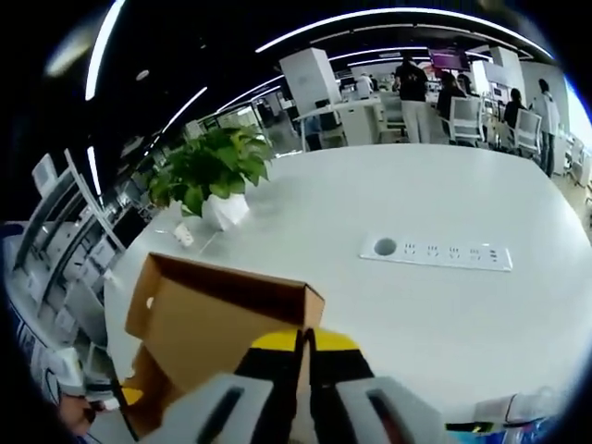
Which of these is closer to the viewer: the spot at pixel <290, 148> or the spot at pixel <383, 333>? the spot at pixel <383, 333>
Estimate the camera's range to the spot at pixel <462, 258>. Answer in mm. 247 mm
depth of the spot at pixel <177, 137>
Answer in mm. 4505 mm
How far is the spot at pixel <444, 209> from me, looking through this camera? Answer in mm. 341 mm
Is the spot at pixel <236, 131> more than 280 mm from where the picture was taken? yes
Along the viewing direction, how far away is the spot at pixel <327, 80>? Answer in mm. 3812 mm
